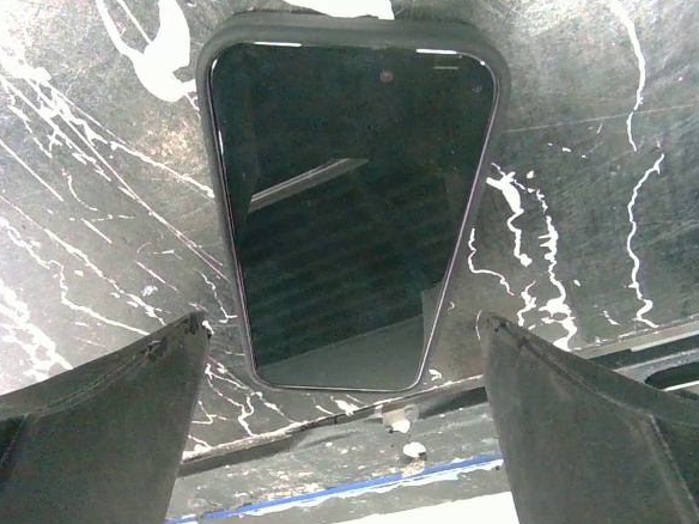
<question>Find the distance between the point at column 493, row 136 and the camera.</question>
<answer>12.0 cm</answer>
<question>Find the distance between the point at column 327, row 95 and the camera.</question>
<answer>11.4 cm</answer>
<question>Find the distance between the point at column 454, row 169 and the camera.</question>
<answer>12.7 cm</answer>
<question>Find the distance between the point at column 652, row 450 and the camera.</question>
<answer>6.6 cm</answer>
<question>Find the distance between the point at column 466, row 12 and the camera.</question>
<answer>11.0 cm</answer>
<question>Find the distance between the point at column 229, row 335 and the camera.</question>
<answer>19.8 cm</answer>
